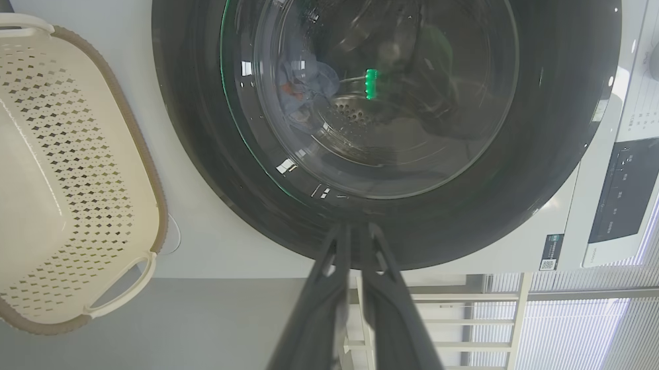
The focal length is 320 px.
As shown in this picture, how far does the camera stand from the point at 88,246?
475 mm

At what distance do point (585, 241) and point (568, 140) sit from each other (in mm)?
185

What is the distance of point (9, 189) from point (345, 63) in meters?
0.459

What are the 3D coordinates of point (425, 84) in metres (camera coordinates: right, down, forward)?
(0.123, -0.129, 0.407)

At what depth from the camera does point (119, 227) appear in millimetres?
493

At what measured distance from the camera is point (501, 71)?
35.8 cm

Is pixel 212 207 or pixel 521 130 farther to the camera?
pixel 212 207

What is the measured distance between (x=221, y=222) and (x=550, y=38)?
0.481m

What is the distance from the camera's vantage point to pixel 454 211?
39.9 cm

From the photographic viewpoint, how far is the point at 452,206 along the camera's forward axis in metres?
0.400

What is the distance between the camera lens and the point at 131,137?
46.8 centimetres

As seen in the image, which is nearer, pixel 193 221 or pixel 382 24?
pixel 382 24

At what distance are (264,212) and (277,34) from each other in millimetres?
224

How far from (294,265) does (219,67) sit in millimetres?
296

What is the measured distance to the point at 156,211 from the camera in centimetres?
49.4

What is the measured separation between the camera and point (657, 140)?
0.375m

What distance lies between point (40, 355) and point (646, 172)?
0.864 metres

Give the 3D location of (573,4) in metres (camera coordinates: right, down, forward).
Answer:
(0.234, -0.175, 0.287)

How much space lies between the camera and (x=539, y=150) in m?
0.351

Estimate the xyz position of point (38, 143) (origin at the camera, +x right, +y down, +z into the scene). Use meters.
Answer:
(-0.394, -0.056, 0.469)

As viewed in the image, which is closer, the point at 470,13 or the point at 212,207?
the point at 470,13
